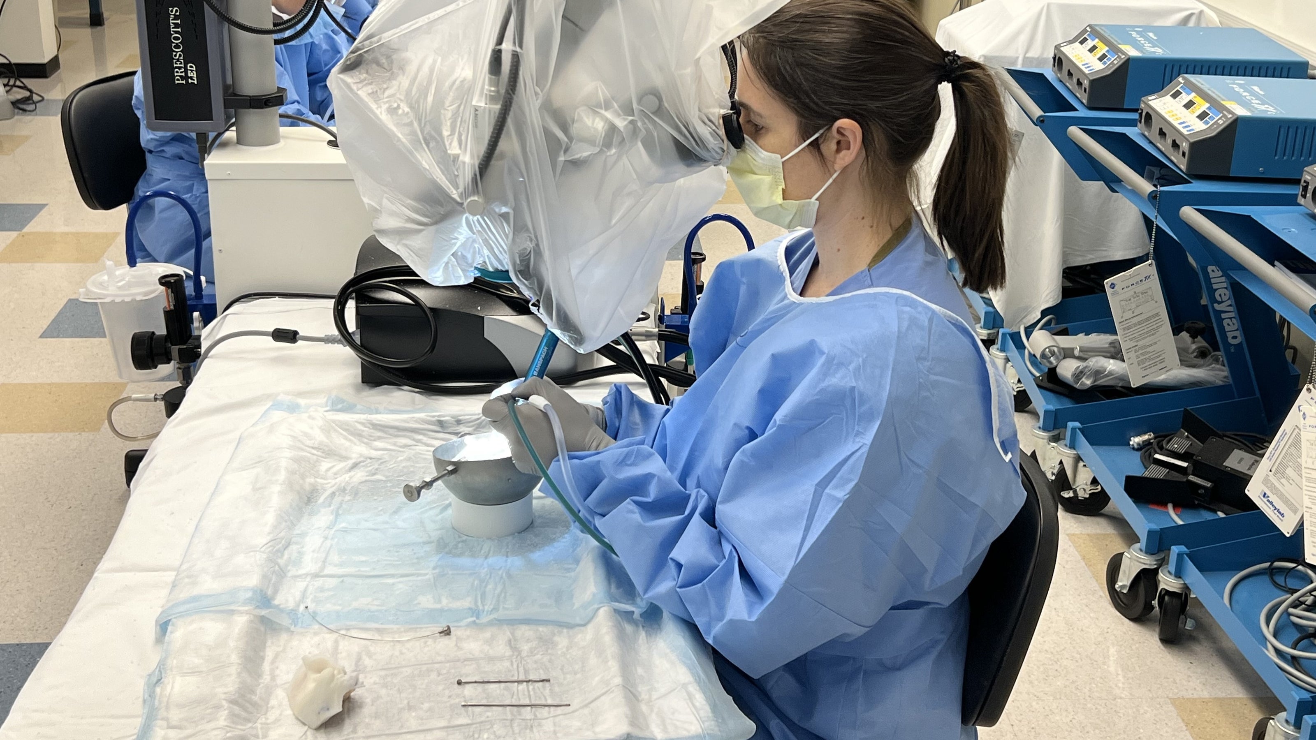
**Question:** How wide does the gray latex glove at (540, 426) measure (meters)? Use a full sentence.
**Answer:** The estimated width of the gray latex glove at (540, 426) is 0.1 metres.

**Question:** how far is it the chair backrest at (1008, 602) to the gray latex glove at (540, 426)
Give it in meters. Use a full sentence.
**Answer:** Going straight from the chair backrest at (1008, 602) to the gray latex glove at (540, 426) covers 0.5 metres.

**Question:** Could you estimate how far the metal bowl at (482, 470) is from the camera (meters)? Use a full sentence.
**Answer:** From the viewpoint of this photo, the metal bowl at (482, 470) is 1.9 metres away.

**Question:** Work out how far the metal bowl at (482, 470) is from the yellow surgical mask at (771, 186). Give it in meters. Use a full sentence.
**Answer:** As the crow flies, the metal bowl at (482, 470) to the yellow surgical mask at (771, 186) is 0.5 metres.

